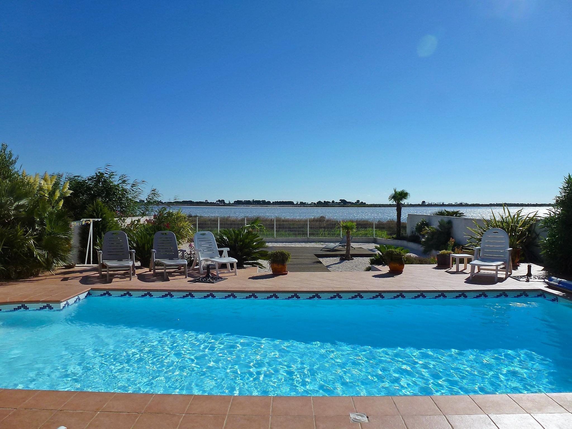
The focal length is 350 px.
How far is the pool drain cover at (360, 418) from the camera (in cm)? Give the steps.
Endpoints: (349, 417), (367, 417)
Real size ≈ 11.9 cm
Size in the image = 367 - 349 = 18 px
Distance from the camera = focal length × real size / size in the image = 350 × 11.9 / 18 = 231.4 cm
